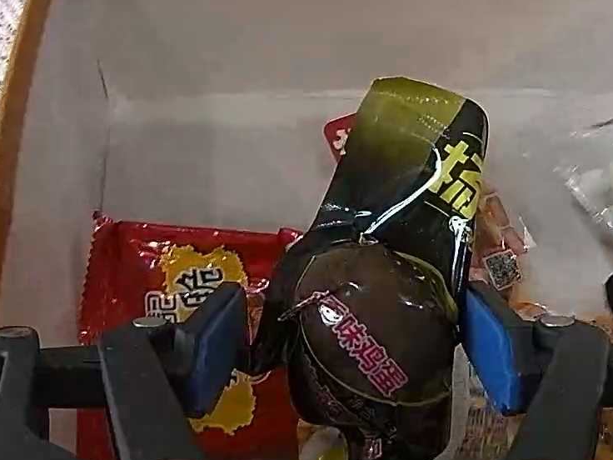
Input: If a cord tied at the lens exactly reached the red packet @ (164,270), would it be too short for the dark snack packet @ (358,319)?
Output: no
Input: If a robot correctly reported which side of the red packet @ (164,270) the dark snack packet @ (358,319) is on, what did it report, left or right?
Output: right
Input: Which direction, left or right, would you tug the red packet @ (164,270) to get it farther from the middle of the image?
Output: left
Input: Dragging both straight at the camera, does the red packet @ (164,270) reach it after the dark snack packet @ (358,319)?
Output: yes
